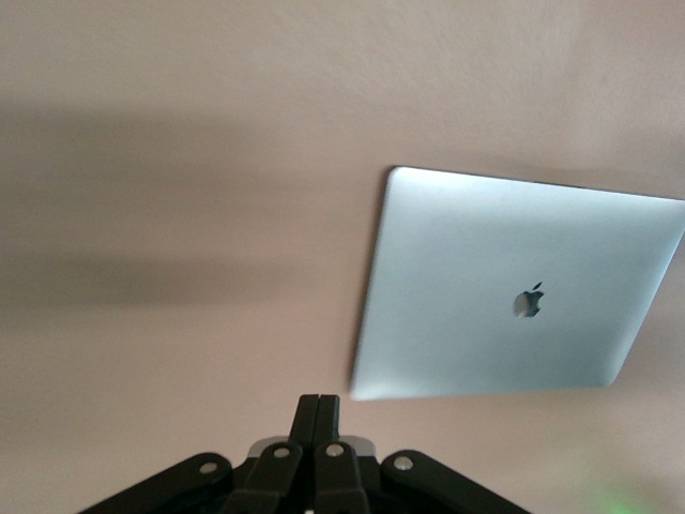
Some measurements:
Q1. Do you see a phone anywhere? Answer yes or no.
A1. no

